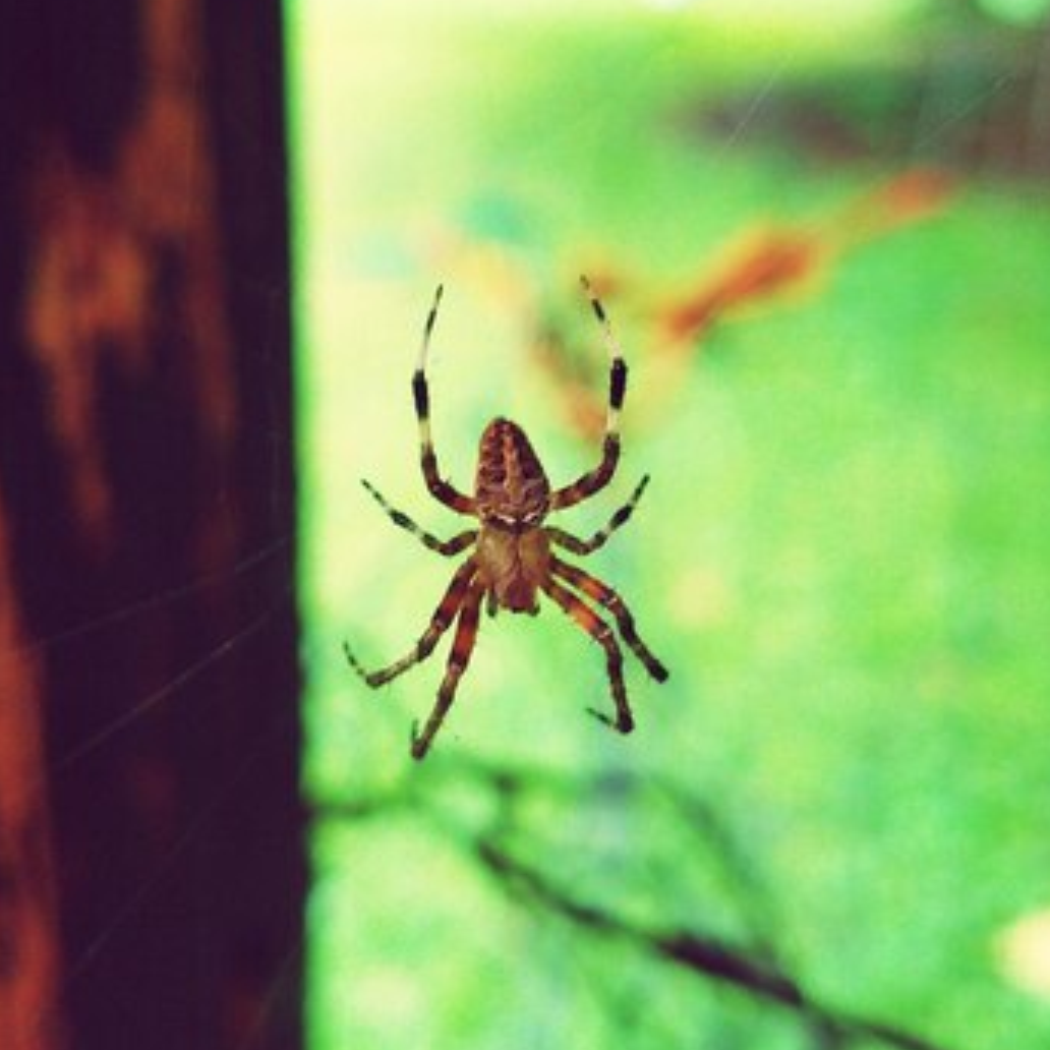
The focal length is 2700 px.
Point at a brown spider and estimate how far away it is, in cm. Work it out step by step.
Position in the image: (517, 544)
Opposite edges: (425, 752), (584, 282)
Apparent size = √((584 - 425)² + (752 - 282)²) = 496 px
Actual size ≈ 3.6 cm
Depth = focal length · actual size / apparent size = 2700 · 3.6 / 496 = 19.6 cm
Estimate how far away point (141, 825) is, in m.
0.137
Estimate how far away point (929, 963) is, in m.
0.251
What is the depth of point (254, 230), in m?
0.134
